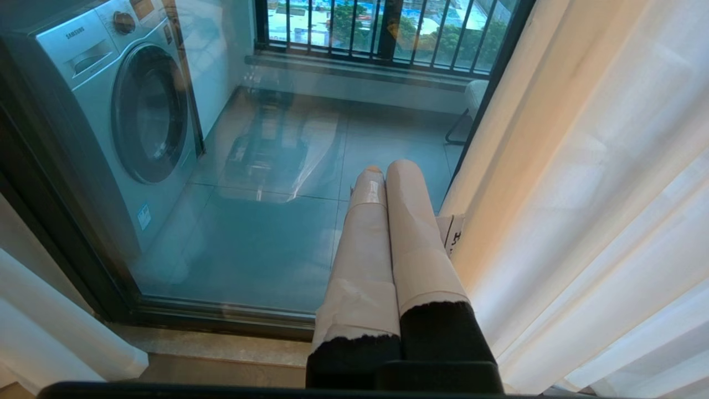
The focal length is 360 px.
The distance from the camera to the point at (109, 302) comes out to 110 centimeters.
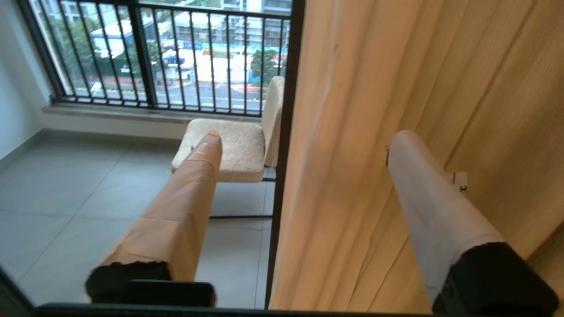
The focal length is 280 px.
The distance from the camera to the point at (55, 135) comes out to 228 centimeters.
